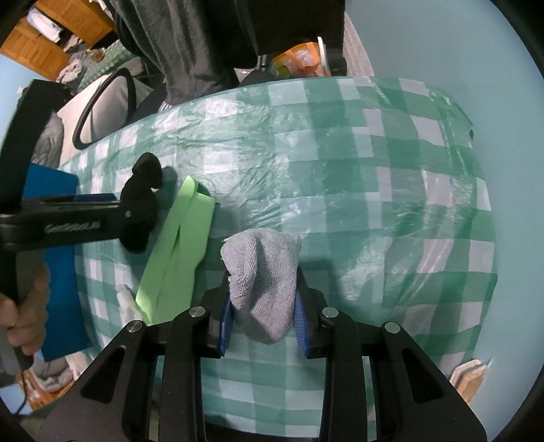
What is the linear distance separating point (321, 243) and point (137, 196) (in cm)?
16.8

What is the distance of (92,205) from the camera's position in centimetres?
9.9

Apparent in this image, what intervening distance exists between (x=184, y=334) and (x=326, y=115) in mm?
191

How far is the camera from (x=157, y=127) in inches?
8.37

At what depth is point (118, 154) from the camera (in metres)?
0.23

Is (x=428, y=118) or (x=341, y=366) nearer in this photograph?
(x=341, y=366)

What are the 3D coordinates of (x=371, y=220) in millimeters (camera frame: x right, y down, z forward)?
(85, 0, 151)

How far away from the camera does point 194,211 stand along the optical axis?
175 mm

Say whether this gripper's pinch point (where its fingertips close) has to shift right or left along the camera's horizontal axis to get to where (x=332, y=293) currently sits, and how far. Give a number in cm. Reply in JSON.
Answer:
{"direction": "right", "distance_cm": 5.4}

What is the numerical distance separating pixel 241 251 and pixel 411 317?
6.15 inches

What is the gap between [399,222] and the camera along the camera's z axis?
0.472 feet

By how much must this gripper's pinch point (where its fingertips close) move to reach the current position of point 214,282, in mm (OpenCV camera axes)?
(-44, 19, 49)

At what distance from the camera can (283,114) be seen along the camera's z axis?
177 mm

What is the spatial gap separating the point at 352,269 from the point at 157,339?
14.0cm

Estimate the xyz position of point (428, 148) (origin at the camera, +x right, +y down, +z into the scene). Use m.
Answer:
(0.152, -0.066, 0.139)

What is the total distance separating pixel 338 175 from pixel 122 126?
0.73m

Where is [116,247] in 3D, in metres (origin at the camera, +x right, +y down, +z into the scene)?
(-0.183, 0.033, 0.213)

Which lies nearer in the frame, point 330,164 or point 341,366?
point 341,366

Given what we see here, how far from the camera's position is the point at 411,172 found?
0.14 metres

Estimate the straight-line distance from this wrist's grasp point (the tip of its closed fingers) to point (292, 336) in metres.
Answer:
0.07

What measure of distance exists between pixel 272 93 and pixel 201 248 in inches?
6.37

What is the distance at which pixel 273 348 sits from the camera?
16.0cm

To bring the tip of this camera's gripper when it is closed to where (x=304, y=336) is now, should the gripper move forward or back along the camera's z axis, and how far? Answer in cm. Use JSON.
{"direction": "back", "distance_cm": 6.0}

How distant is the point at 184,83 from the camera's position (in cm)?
44.5

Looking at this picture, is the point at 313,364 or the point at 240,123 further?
the point at 240,123
